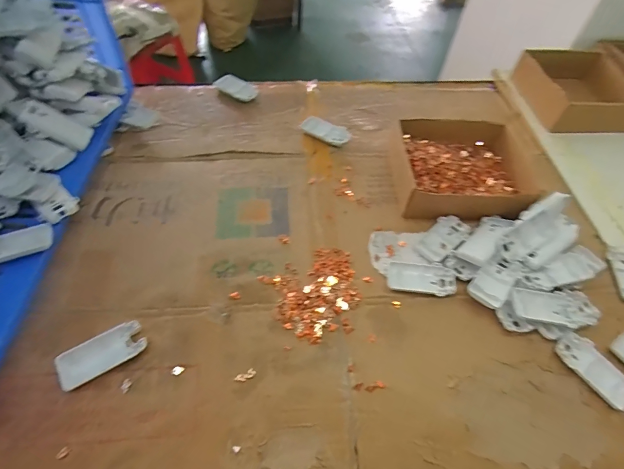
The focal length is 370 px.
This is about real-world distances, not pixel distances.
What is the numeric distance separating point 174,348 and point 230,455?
143 millimetres

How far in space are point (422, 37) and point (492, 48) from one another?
119.6cm

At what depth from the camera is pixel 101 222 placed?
0.556 metres

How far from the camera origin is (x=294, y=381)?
455mm

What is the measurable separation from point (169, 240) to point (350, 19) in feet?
6.843

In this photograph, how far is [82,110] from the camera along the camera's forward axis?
60.1 centimetres

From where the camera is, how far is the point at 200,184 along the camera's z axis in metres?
0.619

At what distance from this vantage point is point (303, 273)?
53.6cm

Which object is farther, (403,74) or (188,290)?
(403,74)

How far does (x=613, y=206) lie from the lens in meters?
0.655

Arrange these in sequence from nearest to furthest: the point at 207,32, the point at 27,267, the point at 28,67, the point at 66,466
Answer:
the point at 66,466 → the point at 27,267 → the point at 28,67 → the point at 207,32

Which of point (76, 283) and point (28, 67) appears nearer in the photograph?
point (76, 283)

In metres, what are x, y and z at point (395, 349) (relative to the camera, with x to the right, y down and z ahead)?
(0.108, 0.148, 0.478)

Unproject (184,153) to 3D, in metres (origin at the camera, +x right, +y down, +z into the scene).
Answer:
(-0.229, -0.146, 0.667)

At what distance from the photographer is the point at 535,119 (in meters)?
0.771

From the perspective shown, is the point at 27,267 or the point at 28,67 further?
the point at 28,67

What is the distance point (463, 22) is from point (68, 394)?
56.14 inches

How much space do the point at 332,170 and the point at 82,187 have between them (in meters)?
0.409

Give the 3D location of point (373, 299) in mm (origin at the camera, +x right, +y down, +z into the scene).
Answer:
(86, 90, 518)

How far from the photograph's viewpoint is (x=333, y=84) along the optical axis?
0.827 meters

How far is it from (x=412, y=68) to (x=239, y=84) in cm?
157.5

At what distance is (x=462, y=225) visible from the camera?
0.599 metres

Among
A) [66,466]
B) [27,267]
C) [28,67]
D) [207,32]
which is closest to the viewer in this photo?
[66,466]
